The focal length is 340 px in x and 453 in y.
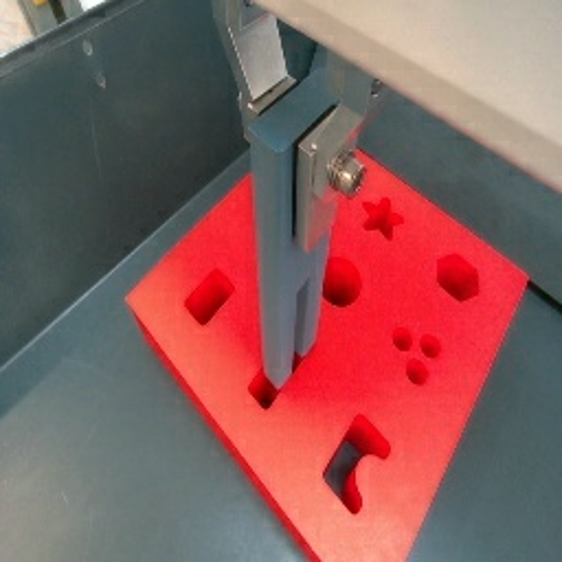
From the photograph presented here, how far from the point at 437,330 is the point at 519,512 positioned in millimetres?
114

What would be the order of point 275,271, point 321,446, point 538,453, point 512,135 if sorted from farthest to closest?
point 538,453, point 321,446, point 275,271, point 512,135

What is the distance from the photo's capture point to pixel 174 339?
0.813 ft

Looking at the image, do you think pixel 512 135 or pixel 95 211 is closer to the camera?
pixel 512 135

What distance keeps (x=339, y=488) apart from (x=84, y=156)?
0.277 metres

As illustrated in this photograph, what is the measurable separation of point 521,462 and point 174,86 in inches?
14.54

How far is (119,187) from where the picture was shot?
12.06 inches

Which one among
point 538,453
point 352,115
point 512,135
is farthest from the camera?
point 538,453

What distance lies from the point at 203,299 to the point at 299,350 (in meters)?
0.092

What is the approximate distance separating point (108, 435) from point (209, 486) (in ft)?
0.285

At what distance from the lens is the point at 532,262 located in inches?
12.60

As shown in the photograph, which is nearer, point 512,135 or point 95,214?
point 512,135

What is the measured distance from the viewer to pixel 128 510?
24.6 cm

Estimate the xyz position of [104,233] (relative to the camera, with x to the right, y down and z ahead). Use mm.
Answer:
(-157, -32, 313)

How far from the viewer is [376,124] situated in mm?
385

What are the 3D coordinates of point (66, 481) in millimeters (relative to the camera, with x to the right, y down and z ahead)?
(-155, 113, 253)

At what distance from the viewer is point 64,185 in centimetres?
27.1

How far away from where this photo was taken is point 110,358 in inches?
11.59

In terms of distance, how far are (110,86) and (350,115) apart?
0.232 metres

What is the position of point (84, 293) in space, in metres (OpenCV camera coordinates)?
(-0.179, 0.009, 0.321)

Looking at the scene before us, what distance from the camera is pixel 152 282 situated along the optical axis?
26.9cm

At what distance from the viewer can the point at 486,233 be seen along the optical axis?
0.339 m
